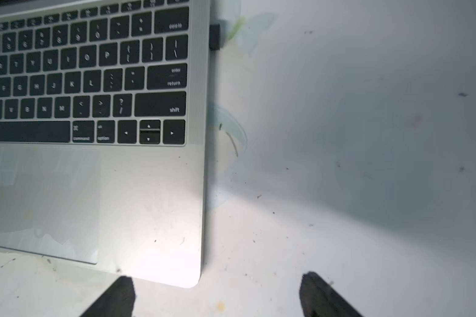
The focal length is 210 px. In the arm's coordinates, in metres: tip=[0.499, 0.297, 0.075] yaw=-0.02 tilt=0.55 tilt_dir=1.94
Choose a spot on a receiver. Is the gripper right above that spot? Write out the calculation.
Receiver: at (213, 37)
Going straight down, the gripper lands at: (230, 244)
Error right in the image ≈ -0.012 m
Error up in the image ≈ 0.140 m
Image right, in the arm's axes = (cos(yaw), sin(yaw)) = (cos(-0.02), sin(-0.02)) = (1.000, -0.020)
Image up, in the arm's axes = (-sin(yaw), cos(yaw)) = (0.020, 1.000)
Move = error right * image right + error up * image up = -0.012 * (1.000, -0.020) + 0.140 * (0.020, 1.000) = (-0.009, 0.140) m
Goal = tip + move = (0.499, 0.297) + (-0.009, 0.140) = (0.490, 0.437) m
Distance to move = sqrt((-0.009)^2 + 0.140^2) = 0.140 m
Lined up (within 0.02 m)? 0.140 >= 0.02, so no
